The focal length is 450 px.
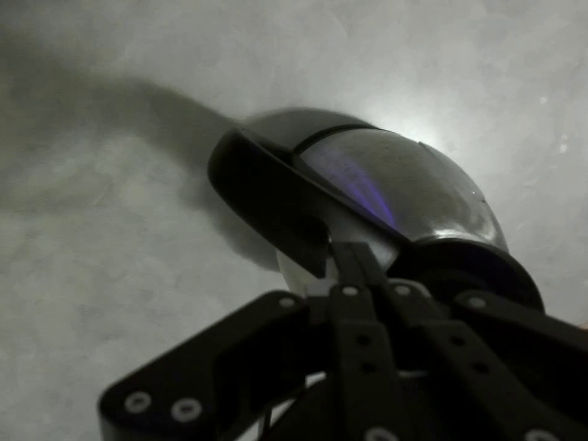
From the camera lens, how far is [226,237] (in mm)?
449

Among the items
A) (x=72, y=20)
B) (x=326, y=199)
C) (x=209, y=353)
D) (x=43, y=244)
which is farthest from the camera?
(x=43, y=244)

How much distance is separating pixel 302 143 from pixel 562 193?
0.27 meters

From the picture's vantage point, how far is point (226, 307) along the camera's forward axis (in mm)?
472

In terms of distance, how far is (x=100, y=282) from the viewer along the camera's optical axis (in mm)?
452

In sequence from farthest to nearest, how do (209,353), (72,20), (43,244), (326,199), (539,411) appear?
(43,244)
(72,20)
(326,199)
(209,353)
(539,411)

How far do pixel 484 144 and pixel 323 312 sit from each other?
1.231 ft

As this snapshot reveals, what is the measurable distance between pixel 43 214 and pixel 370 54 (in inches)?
13.57

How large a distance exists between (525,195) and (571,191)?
47 mm

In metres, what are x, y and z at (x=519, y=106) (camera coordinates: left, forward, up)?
(-0.212, 0.436, 0.108)

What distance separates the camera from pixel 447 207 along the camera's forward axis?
24.7 cm

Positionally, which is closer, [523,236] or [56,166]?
[56,166]

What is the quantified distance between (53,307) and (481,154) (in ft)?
1.50

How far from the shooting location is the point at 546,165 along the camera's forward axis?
45.5 centimetres

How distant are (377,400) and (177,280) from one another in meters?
0.41

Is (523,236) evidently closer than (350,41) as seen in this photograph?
No

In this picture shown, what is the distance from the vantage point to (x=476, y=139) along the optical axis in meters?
0.44

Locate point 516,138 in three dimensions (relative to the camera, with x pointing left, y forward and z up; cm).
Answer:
(-21.3, 44.5, 7.9)

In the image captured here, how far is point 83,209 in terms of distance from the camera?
1.406 ft

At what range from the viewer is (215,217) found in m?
0.44

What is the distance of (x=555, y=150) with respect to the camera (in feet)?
1.48

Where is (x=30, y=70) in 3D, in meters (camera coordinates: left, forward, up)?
(0.234, 0.389, 0.134)

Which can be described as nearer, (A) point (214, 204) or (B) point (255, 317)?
(B) point (255, 317)
